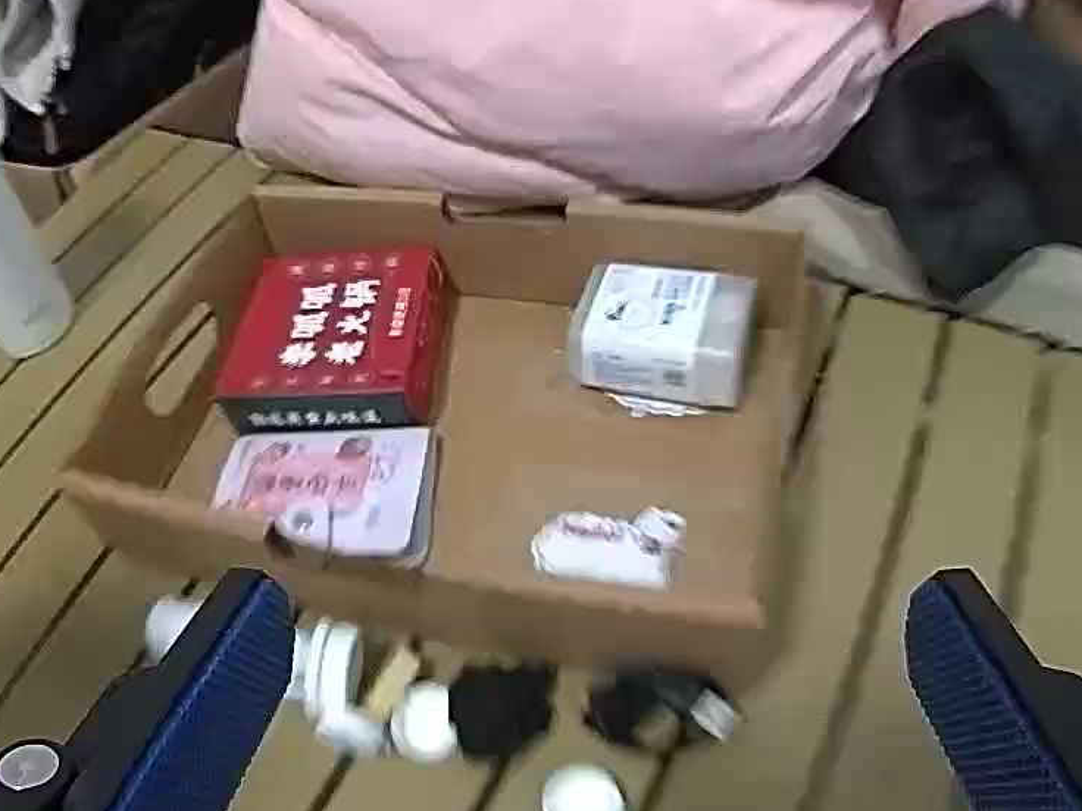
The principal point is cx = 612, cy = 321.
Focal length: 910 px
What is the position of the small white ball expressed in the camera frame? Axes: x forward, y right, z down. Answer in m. (0.303, -0.007, 0.178)
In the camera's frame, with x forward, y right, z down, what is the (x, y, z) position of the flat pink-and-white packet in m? (0.401, -0.126, 0.073)
